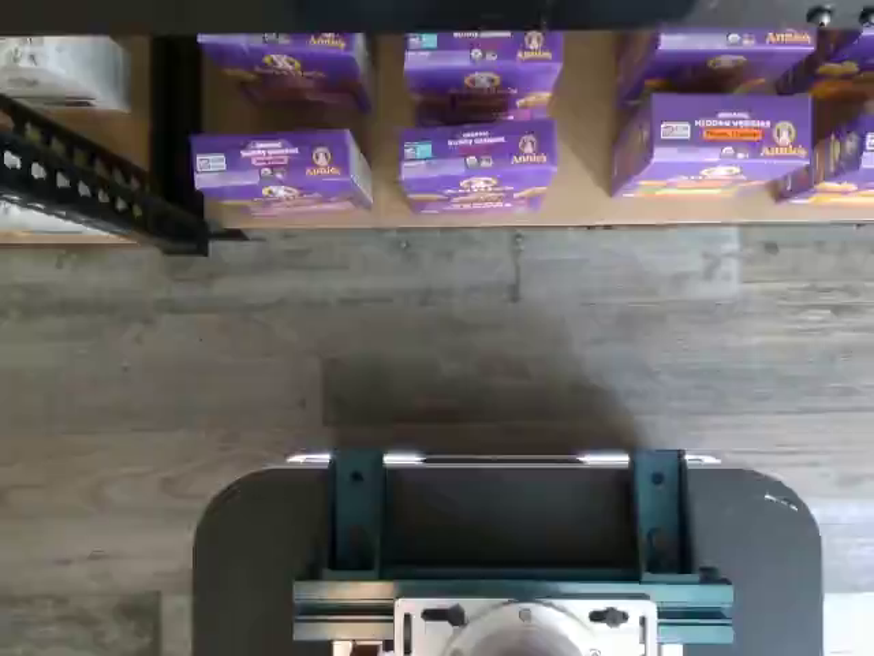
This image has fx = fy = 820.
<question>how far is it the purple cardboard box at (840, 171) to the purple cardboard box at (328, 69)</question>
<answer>48.9cm.</answer>
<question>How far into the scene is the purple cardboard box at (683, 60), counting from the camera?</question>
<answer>73.5cm.</answer>
